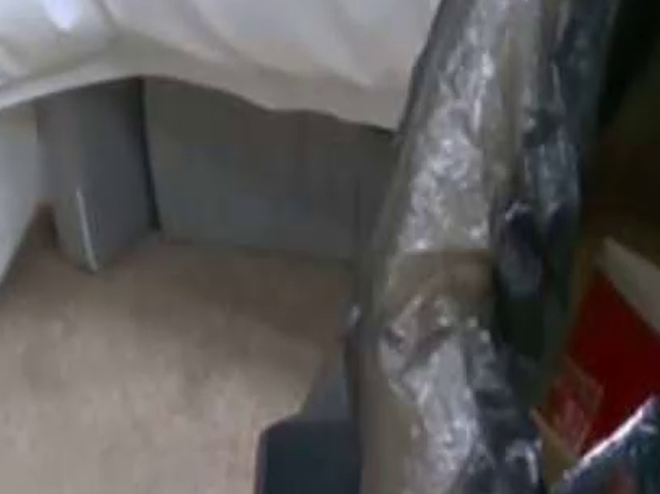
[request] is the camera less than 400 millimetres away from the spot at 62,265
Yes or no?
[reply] no
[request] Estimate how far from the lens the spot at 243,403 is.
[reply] around 760 millimetres
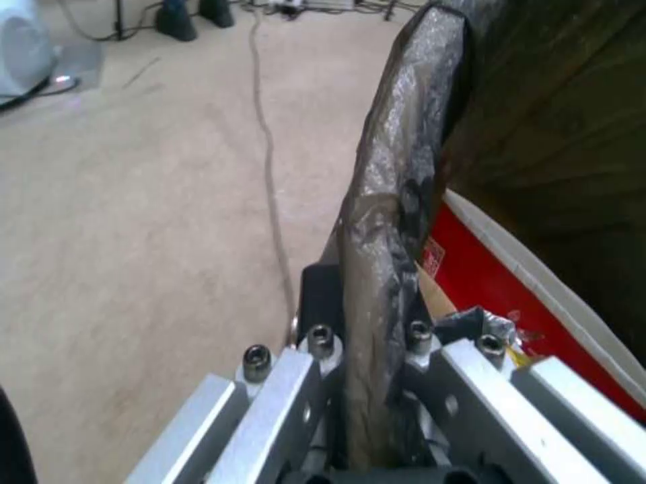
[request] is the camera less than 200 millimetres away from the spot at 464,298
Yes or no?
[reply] no
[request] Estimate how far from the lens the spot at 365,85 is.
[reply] around 1193 millimetres
